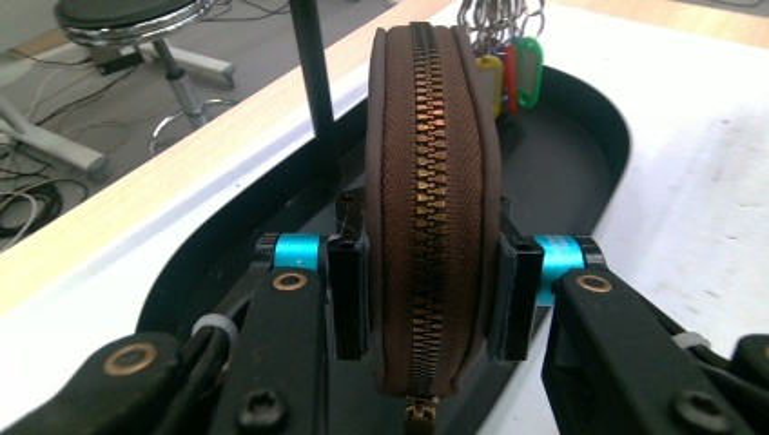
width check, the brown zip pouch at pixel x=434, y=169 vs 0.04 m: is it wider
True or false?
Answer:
false
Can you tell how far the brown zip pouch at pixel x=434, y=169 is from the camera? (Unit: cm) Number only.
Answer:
8.2
